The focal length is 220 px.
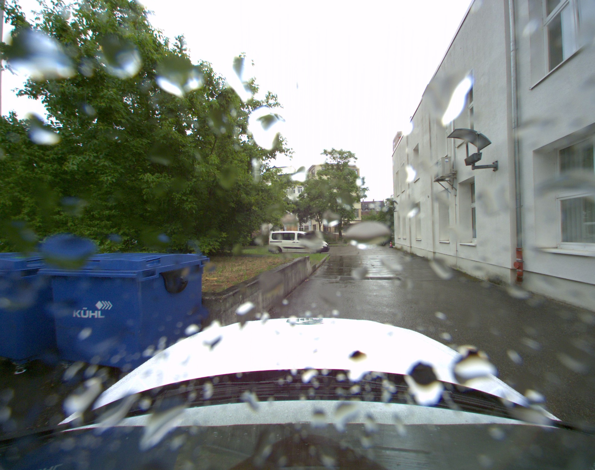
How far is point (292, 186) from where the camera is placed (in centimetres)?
751

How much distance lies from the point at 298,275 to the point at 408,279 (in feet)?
12.0

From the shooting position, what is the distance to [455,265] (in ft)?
28.7

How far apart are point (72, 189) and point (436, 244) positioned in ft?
45.6

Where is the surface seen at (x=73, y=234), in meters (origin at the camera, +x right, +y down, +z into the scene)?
(-5.80, 0.01, 5.66)

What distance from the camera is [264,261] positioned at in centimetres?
674

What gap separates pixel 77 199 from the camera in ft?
19.5

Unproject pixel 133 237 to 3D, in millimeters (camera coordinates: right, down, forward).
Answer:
(-4848, 96, 6403)

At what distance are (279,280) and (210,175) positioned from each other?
10.2ft

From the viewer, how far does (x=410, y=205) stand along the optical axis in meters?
15.4

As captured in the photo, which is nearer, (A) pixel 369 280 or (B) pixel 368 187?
(A) pixel 369 280

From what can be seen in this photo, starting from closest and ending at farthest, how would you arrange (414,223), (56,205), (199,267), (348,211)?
(199,267) < (56,205) < (414,223) < (348,211)

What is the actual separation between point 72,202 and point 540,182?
11.4 meters

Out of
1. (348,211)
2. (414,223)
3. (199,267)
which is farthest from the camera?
(348,211)

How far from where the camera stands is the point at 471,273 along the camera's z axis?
304 inches

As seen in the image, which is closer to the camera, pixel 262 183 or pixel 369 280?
pixel 369 280

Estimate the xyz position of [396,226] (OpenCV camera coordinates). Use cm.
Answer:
(881, -62, 2076)

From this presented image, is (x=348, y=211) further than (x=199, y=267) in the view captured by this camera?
Yes

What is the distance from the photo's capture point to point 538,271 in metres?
5.10

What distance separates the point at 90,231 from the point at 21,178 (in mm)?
1775

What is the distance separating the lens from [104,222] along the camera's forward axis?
5292mm

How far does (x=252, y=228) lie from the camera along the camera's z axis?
364 inches

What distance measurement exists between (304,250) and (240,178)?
11.9 metres
